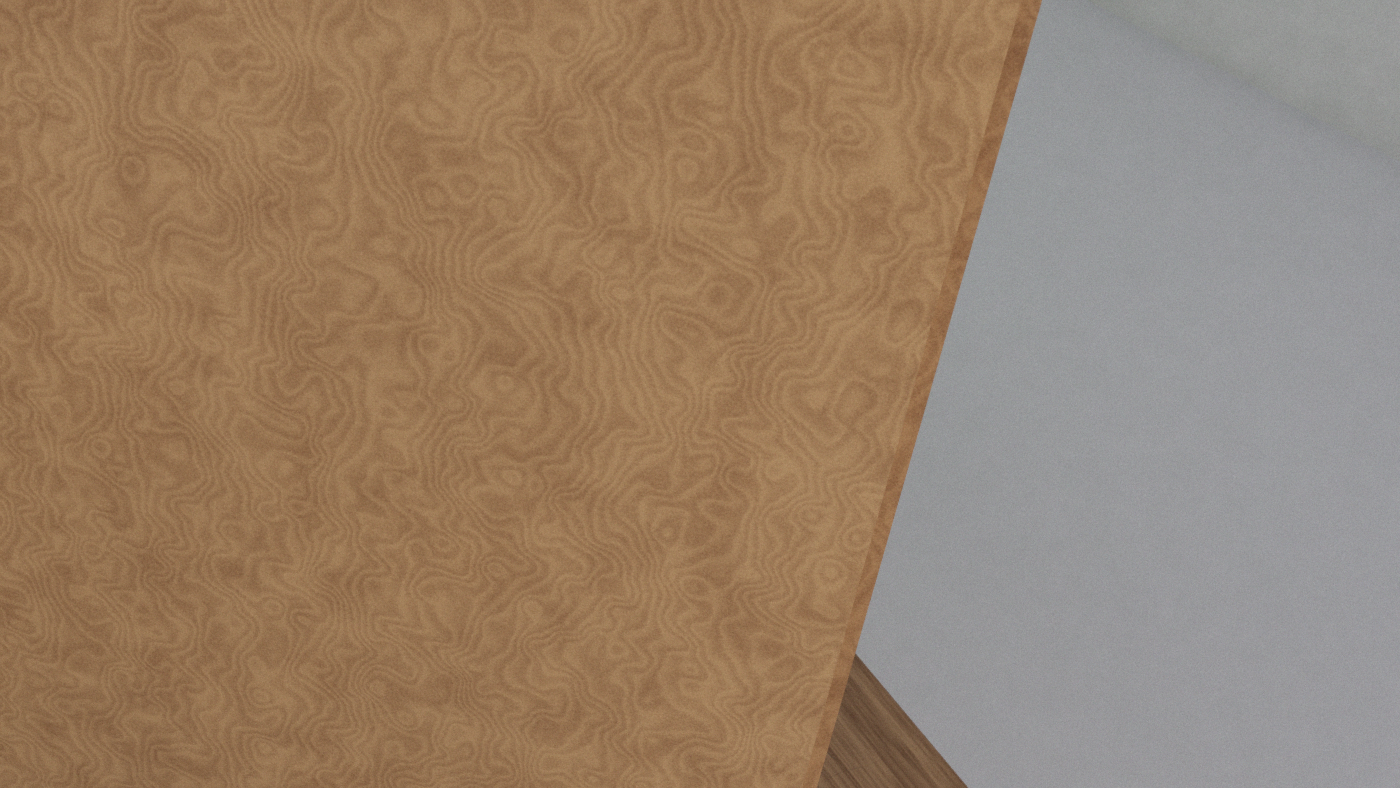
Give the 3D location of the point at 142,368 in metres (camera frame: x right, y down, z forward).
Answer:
(-0.121, -0.006, 0.426)

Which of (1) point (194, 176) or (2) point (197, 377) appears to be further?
(2) point (197, 377)

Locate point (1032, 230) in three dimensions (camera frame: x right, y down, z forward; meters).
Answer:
(0.476, -0.234, 2.811)

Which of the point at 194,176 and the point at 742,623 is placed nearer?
the point at 194,176

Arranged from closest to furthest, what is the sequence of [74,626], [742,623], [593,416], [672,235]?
[672,235] < [593,416] < [742,623] < [74,626]

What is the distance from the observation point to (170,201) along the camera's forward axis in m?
0.395

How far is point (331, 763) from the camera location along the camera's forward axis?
49.5 centimetres

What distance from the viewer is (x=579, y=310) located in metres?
0.388

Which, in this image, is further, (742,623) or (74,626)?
(74,626)

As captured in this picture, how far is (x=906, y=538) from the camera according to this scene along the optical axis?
228.2cm

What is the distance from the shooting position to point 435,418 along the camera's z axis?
41.5cm

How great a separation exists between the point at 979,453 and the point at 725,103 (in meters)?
2.098

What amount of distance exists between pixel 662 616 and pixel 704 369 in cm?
7.1

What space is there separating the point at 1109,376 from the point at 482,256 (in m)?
2.264

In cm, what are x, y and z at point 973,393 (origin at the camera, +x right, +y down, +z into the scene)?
(34.9, -0.1, 250.6)

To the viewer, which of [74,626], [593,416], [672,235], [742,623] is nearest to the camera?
[672,235]

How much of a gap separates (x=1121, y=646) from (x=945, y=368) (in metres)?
0.489

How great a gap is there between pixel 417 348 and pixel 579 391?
3.5 cm

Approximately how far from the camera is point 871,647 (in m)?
2.142

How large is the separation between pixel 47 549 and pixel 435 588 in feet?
0.326

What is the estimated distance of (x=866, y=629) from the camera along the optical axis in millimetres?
2162

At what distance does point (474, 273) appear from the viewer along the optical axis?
1.274 feet

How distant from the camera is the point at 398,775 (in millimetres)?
492
